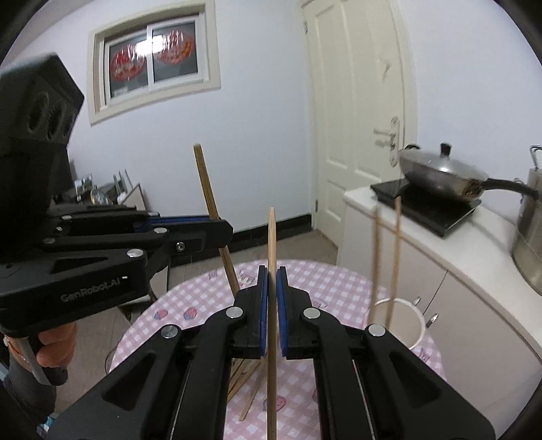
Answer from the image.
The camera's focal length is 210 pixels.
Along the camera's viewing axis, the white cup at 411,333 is 0.19 meters out.
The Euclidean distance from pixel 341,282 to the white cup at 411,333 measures 0.21 meters.
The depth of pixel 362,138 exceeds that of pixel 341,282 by 0.67 meters.
